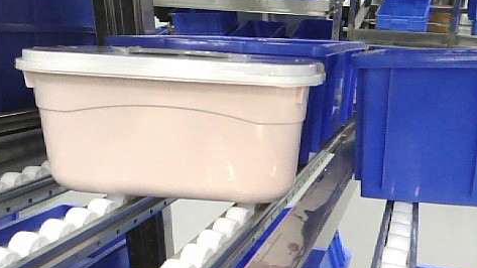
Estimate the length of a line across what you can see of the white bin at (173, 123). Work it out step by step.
Real span ≈ 27.0 cm
Edge pixels: (41, 115), (300, 132)
Span in the image = √((300 - 41)² + (132 - 115)²) = 260 px
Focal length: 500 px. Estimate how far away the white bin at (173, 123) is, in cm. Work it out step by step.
Depth = focal length · real span / span in the image = 500 · 27.0 / 260 = 51.9 cm
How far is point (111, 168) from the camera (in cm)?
53.7
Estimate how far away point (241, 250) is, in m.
0.491
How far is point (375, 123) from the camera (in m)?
0.582
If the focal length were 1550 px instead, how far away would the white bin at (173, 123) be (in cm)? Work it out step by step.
Depth = focal length · real span / span in the image = 1550 · 27.0 / 260 = 161.0 cm
